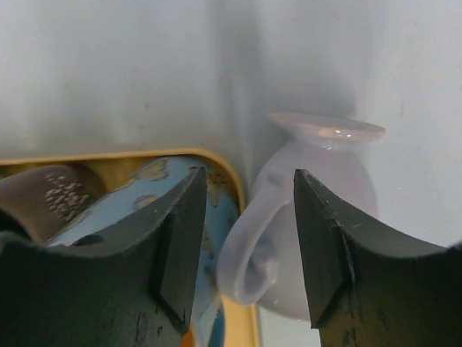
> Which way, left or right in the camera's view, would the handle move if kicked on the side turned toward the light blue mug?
right
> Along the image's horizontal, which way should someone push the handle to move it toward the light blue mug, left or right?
left
